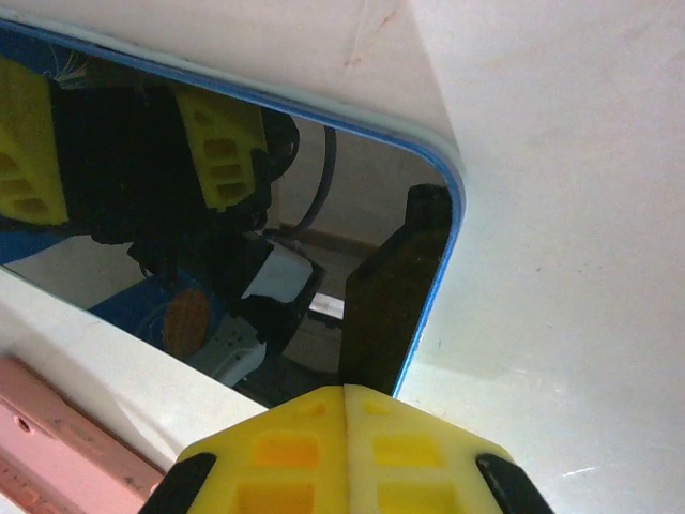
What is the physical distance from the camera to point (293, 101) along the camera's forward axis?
0.089 metres

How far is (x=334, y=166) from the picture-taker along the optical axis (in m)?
0.088

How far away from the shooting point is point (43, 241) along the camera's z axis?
128 millimetres

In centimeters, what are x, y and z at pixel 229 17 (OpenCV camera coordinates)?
(-2.3, -5.0, 8.7)

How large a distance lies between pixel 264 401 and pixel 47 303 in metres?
0.085

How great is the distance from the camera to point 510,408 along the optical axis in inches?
3.85

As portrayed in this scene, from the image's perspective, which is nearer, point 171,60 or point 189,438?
point 171,60

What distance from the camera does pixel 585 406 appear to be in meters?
0.092

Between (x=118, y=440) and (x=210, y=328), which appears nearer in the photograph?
(x=210, y=328)

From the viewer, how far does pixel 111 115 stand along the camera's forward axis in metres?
0.100

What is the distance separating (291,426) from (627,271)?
69 millimetres

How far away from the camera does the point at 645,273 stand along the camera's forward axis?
3.08 inches

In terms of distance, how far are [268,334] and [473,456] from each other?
0.062 metres

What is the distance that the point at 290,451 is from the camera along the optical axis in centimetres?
7.3

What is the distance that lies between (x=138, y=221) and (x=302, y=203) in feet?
0.159

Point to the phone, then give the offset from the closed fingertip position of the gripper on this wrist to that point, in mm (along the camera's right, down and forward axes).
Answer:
(214, 214), offset (-32, -44, 9)

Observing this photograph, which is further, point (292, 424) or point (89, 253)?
point (89, 253)

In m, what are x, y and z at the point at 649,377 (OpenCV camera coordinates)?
(0.063, 0.025, 0.085)

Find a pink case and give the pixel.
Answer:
[43,427]
